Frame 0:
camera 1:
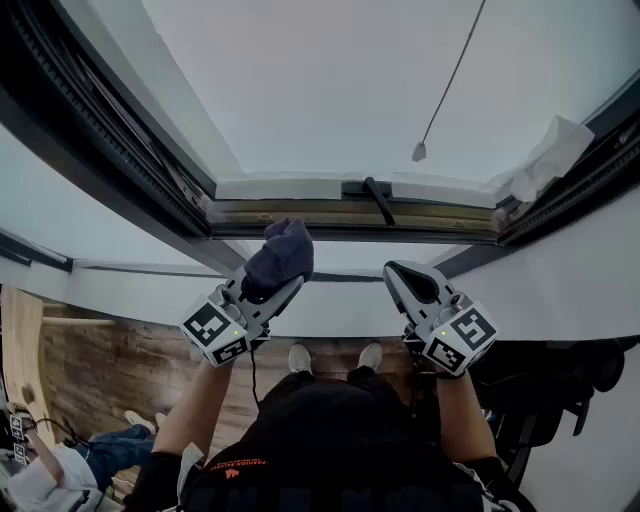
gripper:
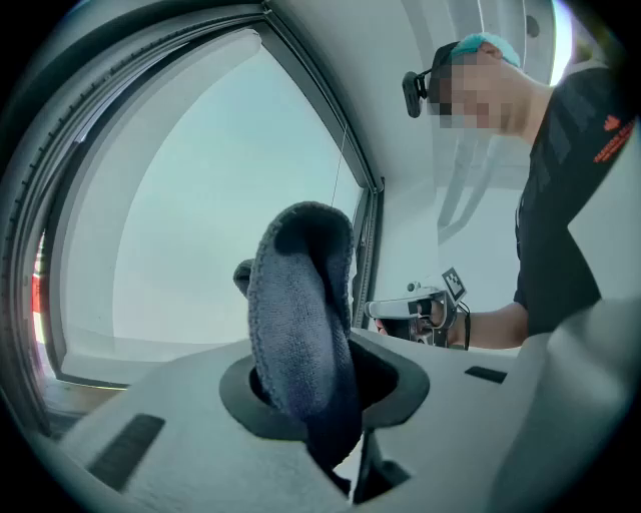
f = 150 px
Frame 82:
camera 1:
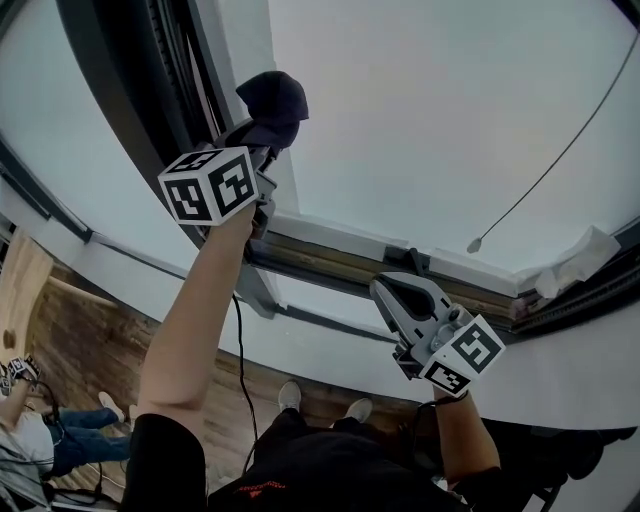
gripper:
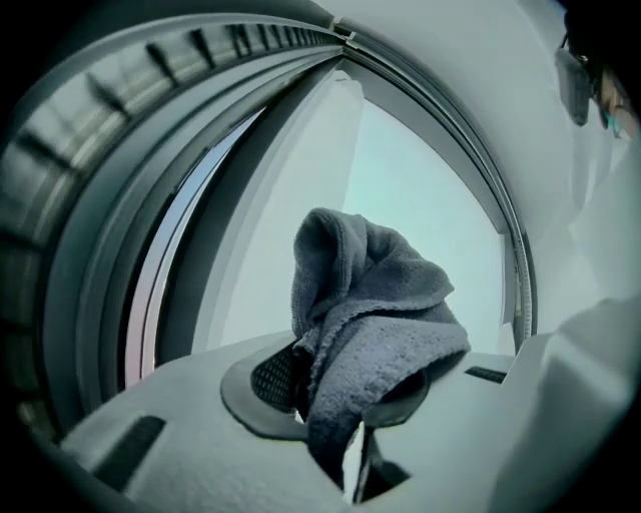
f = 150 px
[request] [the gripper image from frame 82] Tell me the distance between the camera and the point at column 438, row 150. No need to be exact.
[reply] 25 cm.
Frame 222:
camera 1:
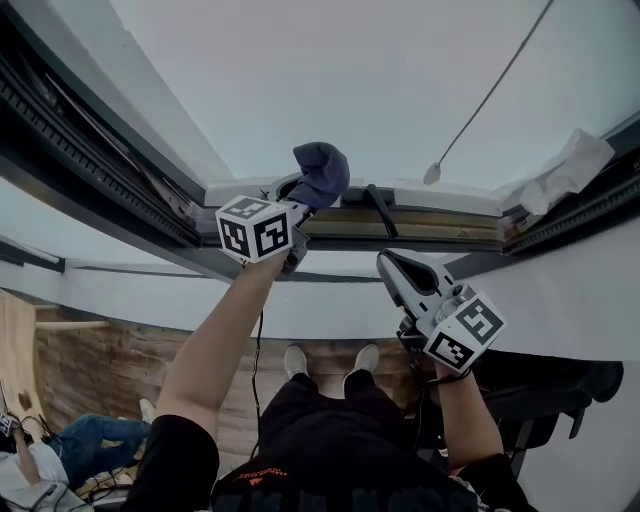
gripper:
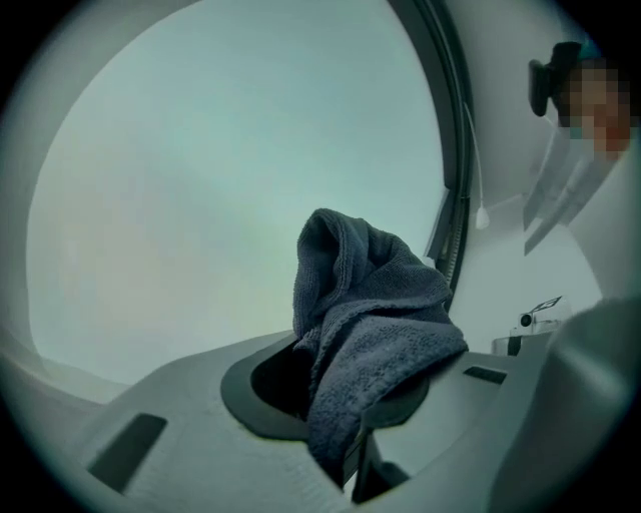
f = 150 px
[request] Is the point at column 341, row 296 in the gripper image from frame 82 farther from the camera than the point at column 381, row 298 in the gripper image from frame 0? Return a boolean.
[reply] False
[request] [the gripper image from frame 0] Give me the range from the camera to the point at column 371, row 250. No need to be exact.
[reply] 65 cm.
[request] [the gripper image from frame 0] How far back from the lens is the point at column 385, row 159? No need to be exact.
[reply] 61 cm.
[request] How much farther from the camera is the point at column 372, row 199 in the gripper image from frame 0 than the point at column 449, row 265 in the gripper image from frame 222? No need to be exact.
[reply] 29 cm.
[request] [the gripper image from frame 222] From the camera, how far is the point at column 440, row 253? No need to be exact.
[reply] 48 cm.
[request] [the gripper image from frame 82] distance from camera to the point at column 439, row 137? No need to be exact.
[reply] 23 cm.
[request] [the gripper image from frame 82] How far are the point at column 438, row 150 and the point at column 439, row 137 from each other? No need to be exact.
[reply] 3 cm.
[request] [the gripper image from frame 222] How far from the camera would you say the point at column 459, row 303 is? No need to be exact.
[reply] 39 cm.
